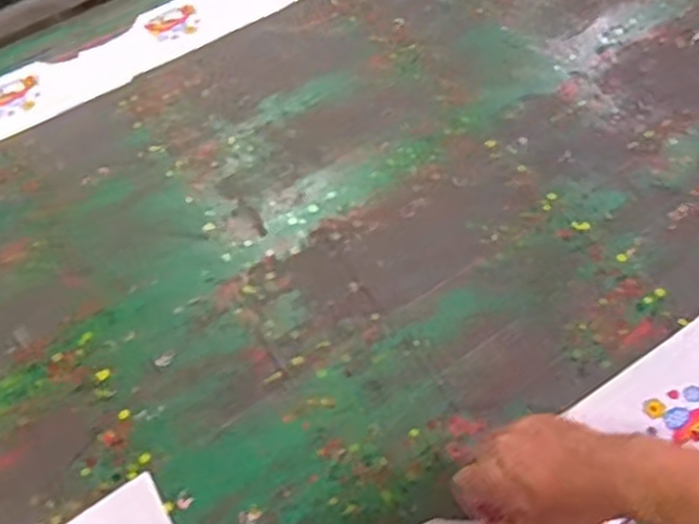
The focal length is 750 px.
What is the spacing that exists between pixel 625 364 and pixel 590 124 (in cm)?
32.6

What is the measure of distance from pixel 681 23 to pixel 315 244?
584mm

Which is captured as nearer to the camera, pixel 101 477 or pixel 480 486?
pixel 480 486

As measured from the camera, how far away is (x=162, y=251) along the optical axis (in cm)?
90.1

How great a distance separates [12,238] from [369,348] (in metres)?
0.469

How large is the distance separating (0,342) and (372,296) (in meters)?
0.402

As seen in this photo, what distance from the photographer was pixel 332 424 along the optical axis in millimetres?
729

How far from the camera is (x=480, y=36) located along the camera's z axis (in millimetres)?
1029

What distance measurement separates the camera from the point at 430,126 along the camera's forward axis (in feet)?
3.129

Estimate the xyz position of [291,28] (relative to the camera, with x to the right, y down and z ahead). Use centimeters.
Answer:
(-8.2, -33.9, 109.6)

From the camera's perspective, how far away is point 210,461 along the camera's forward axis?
73.4 cm

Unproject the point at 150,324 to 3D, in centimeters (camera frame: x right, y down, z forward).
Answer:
(-20.6, 6.4, 83.9)

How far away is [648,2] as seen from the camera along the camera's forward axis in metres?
0.993

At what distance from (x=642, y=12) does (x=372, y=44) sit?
381 millimetres

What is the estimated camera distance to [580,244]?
792 mm

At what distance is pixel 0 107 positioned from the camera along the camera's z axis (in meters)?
1.097

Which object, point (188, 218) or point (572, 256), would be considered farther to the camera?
point (188, 218)

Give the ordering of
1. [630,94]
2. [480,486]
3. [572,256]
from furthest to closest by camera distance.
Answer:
[630,94] → [572,256] → [480,486]

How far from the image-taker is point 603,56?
0.957 m

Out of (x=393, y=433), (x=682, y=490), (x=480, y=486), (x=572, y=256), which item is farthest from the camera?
(x=572, y=256)

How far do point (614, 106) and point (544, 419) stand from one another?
47.9 cm

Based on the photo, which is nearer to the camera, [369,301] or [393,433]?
[393,433]

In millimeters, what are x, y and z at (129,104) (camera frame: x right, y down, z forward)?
(-296, -218, 1076)
